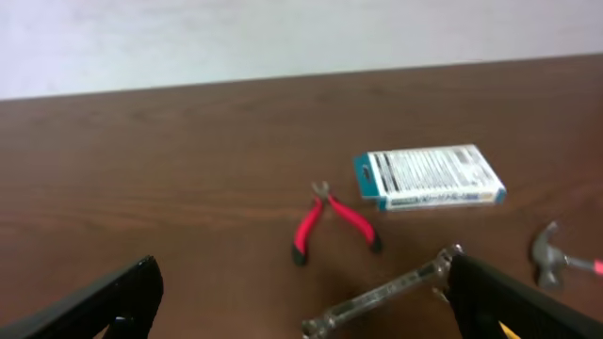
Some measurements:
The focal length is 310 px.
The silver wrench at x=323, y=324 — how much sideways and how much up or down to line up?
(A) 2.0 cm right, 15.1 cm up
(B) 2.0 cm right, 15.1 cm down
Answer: B
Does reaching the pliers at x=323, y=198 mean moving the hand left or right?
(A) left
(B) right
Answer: B
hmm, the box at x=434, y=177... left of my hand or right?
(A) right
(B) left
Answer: A
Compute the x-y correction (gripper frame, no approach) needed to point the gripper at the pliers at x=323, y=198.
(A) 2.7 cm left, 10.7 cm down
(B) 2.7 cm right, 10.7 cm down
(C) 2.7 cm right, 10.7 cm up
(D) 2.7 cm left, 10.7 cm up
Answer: B
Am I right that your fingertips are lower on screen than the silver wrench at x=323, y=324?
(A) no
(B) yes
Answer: A
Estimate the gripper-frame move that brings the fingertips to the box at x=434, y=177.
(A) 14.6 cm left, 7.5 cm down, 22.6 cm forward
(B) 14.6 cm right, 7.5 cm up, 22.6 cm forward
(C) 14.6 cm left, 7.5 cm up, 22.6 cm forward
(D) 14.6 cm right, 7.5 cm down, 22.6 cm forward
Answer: D
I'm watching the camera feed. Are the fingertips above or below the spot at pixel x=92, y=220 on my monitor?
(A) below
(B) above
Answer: A
